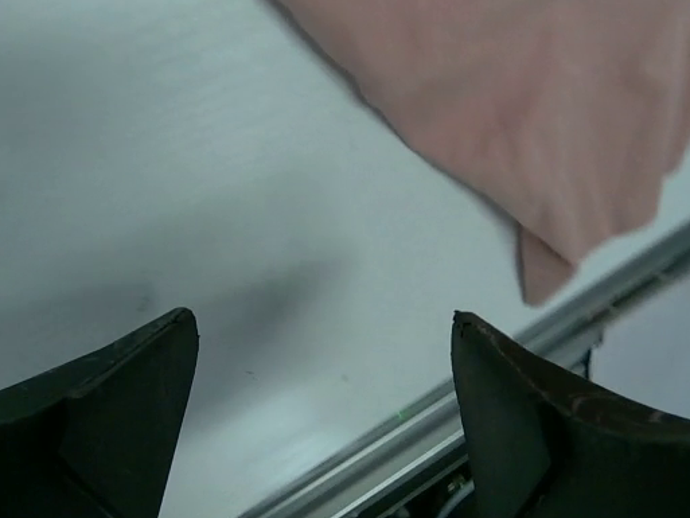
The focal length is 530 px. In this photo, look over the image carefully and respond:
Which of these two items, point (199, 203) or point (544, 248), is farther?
point (544, 248)

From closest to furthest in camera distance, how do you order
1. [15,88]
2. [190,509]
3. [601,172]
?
1. [15,88]
2. [190,509]
3. [601,172]

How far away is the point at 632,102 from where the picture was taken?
0.253 metres

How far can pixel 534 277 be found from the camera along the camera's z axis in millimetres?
279

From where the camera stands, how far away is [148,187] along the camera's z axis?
164 mm

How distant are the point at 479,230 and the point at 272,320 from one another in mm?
106

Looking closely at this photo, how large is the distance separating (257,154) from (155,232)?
4.2 centimetres

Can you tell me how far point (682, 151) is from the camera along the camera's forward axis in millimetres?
294

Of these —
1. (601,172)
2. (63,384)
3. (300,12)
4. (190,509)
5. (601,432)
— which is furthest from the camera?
(601,172)

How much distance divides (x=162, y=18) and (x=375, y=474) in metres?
0.257

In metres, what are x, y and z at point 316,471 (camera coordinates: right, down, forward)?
(-0.015, 0.110, 0.272)

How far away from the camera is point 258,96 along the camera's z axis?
16.8cm

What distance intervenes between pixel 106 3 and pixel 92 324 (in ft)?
0.325

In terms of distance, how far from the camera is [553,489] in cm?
7.6

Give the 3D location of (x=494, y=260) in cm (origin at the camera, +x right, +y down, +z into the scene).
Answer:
(7.4, 0.1, 26.3)

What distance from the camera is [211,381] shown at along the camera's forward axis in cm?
21.0

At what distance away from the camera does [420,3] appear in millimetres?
177

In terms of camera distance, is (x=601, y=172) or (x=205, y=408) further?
(x=601, y=172)

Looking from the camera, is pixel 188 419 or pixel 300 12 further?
pixel 188 419

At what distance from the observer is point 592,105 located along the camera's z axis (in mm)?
239

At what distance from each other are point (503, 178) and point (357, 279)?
3.04 inches

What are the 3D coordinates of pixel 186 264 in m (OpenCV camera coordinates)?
(-0.055, 0.002, 0.182)

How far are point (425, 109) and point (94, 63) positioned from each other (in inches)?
4.44
